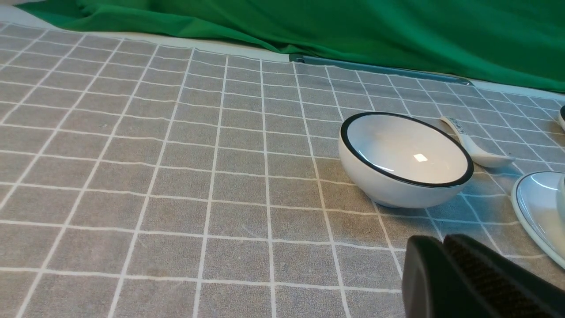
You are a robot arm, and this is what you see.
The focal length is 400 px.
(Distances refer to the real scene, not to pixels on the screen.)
- Judging from the image, how far is point (262, 68) from point (42, 157)? Reply in plain English.
- The vector from point (262, 68) to point (42, 157) has a length of 31.1cm.
- What's the camera's distance to point (42, 157)? Reply in plain English.
- Seen from the camera, point (42, 157) lies at a depth of 33.3cm.
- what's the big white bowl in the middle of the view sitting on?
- It's sitting on the grey tile-patterned surface.
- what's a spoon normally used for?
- It's used for scooping, stirring or eating food.
- Which one is closer to the lens, point (93, 94) or point (311, 298), in this image? Reply in plain English.
- Between point (311, 298) and point (93, 94), the nearer to the camera turns out to be point (311, 298).
- The black-rimmed bowl at pixel (404, 159) is how far from the camera? Reply in plain English.
- The distance from the camera to the black-rimmed bowl at pixel (404, 159) is 37.6cm.
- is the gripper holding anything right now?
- No, nothing
